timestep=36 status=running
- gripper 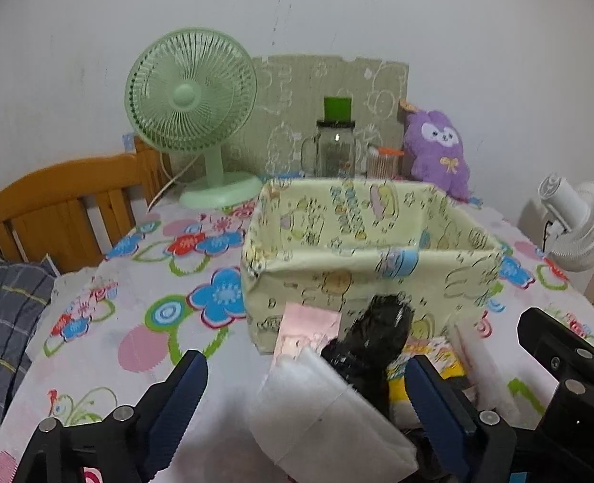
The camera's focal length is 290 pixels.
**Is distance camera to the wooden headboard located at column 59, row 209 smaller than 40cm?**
No

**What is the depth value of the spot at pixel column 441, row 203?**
29.0cm

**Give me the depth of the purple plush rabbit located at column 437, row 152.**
54.1cm

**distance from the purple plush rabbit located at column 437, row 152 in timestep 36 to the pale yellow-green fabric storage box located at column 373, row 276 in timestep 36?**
47.0cm

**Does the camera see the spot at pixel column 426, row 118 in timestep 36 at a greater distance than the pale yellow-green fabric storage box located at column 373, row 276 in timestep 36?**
Yes

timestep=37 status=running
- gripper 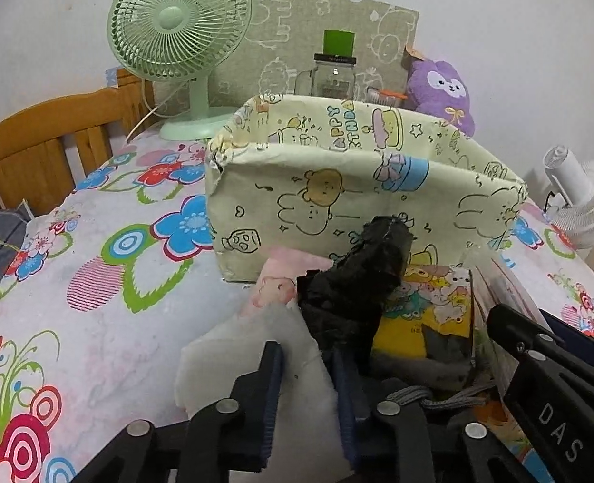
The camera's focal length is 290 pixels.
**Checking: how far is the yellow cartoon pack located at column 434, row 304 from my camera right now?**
13.7cm

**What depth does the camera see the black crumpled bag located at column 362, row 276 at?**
12.7cm

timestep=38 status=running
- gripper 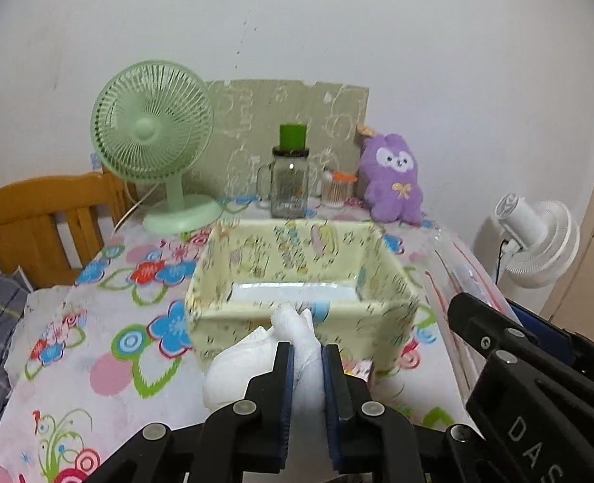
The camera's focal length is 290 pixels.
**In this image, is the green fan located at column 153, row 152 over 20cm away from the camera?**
Yes

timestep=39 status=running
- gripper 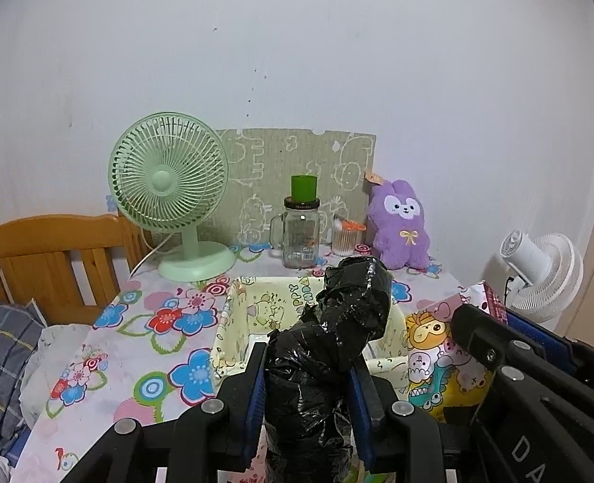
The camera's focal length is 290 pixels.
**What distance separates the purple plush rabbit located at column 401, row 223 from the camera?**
62.4cm

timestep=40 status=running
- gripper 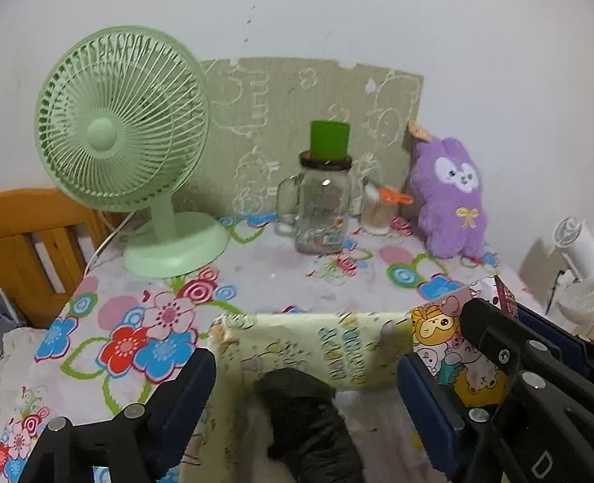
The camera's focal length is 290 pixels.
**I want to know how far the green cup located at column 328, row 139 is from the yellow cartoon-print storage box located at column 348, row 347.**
26.5cm

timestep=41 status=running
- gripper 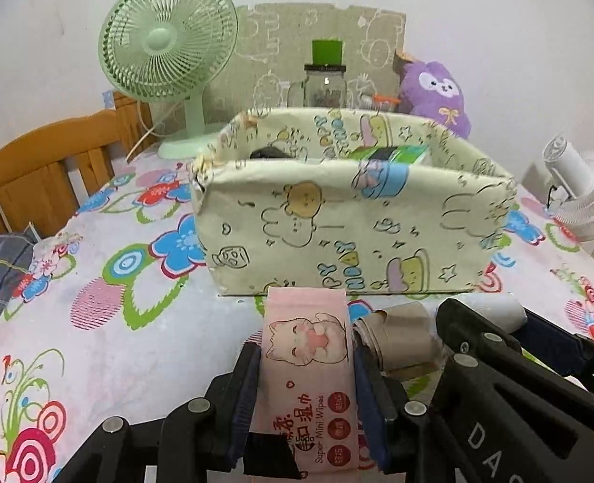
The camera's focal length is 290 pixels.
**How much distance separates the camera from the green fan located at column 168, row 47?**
31.7cm

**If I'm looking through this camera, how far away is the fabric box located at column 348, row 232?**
16.7cm

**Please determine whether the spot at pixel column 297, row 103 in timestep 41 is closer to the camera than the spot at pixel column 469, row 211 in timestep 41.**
No

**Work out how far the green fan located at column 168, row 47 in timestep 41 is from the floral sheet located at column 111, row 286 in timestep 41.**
33.0cm

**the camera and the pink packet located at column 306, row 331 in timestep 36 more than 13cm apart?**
Yes

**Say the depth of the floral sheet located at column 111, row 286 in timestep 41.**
21.8cm

